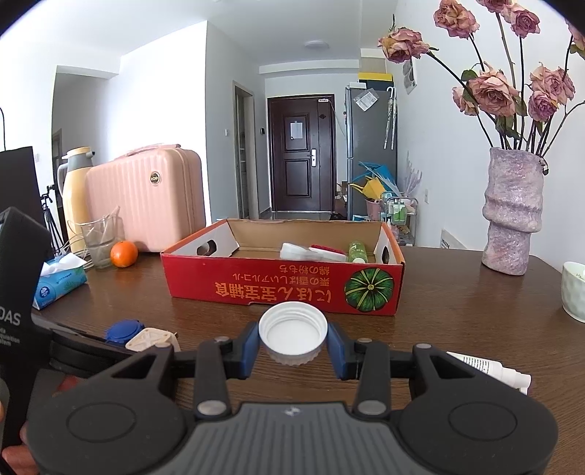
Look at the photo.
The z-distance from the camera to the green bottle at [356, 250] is 463 millimetres.
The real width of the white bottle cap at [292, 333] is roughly 33 millimetres.
